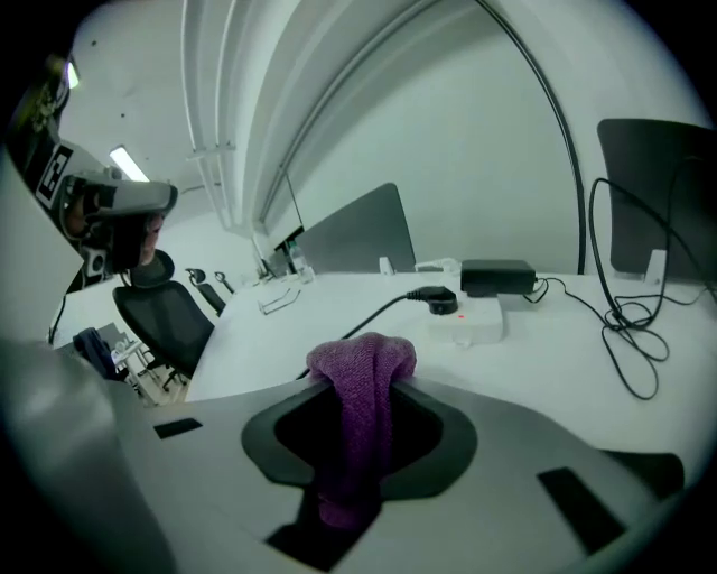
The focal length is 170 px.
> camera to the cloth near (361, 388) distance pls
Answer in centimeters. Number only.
8.5
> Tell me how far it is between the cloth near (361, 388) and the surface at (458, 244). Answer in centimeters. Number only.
64.2
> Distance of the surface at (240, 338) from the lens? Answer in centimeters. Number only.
39.3
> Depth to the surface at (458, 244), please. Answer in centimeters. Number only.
57.2
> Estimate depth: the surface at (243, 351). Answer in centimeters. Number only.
31.5
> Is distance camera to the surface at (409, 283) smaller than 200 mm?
No.
